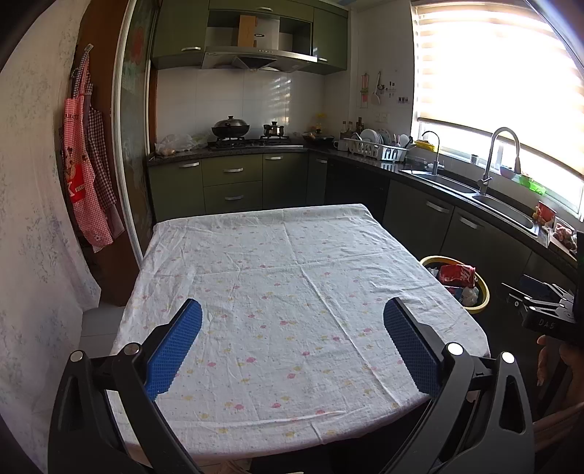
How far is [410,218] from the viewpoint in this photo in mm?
990

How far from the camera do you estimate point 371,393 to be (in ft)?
0.672

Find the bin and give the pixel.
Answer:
(483, 291)

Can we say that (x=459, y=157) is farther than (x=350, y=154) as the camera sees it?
No

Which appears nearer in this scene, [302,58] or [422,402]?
[422,402]

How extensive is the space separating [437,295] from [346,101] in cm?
201.6

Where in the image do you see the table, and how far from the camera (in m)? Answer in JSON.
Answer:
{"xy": [292, 274], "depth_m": 0.407}

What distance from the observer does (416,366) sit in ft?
0.223

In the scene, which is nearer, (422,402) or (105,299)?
(422,402)

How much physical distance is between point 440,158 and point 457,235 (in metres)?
0.763

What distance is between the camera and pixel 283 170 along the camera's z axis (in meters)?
1.715

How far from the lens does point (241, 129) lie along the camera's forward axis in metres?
1.615

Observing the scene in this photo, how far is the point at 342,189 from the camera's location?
144.4cm

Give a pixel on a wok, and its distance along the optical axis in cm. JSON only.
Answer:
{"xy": [230, 127], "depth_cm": 153.7}

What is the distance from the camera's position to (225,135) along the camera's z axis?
1619mm

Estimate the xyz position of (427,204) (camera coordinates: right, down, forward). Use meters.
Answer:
(0.624, -0.162, 0.868)

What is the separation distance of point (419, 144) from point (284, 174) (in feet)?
3.522

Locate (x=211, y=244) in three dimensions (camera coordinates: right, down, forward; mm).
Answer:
(-176, 9, 483)

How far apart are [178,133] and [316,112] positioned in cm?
140.1

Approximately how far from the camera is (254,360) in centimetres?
24.7
